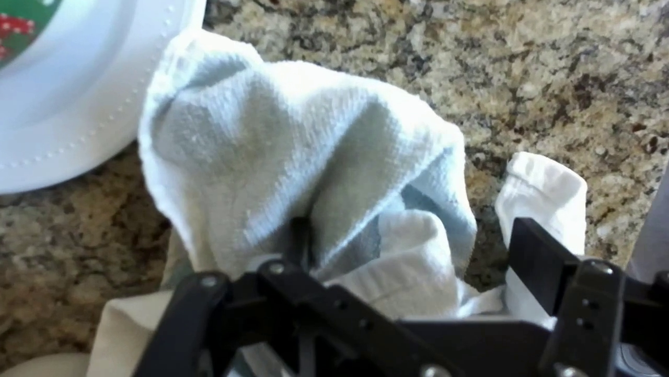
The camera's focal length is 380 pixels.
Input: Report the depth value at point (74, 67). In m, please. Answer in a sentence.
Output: I'd estimate 0.14 metres.
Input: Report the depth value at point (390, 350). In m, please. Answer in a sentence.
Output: I'd estimate 0.08 metres.
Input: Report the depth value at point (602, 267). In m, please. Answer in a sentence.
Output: I'd estimate 0.12 metres.
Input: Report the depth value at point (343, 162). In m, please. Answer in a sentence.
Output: I'd estimate 0.14 metres.
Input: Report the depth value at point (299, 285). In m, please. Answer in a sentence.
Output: I'd estimate 0.11 metres.
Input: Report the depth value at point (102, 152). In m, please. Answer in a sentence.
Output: I'd estimate 0.15 metres.
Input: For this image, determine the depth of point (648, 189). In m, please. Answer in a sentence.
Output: Point (648, 189) sits about 0.20 metres away.
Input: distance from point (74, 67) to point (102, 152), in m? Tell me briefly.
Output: Roughly 0.03 metres.
